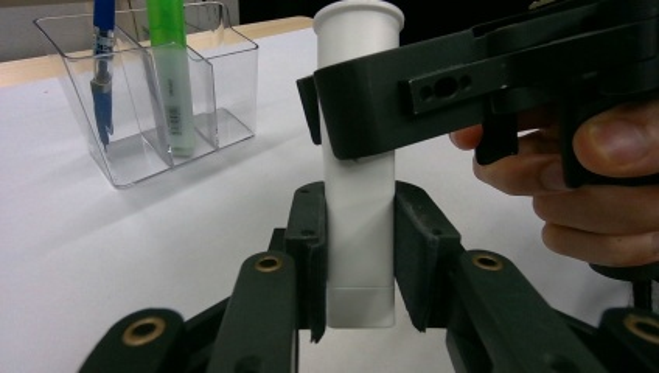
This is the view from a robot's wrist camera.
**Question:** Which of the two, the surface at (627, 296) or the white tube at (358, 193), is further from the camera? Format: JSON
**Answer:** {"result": "surface at (627, 296)"}

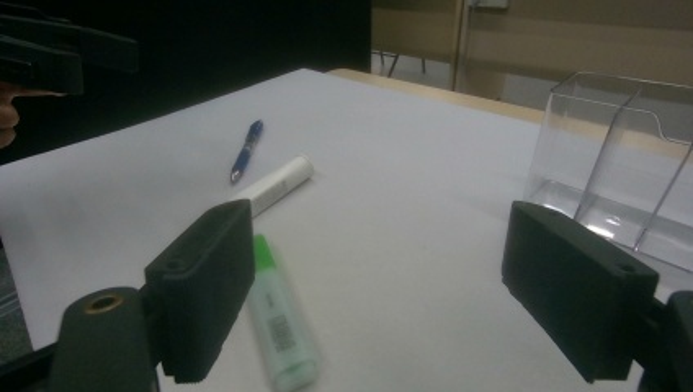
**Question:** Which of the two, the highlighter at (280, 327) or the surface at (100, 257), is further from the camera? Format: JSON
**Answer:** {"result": "surface at (100, 257)"}

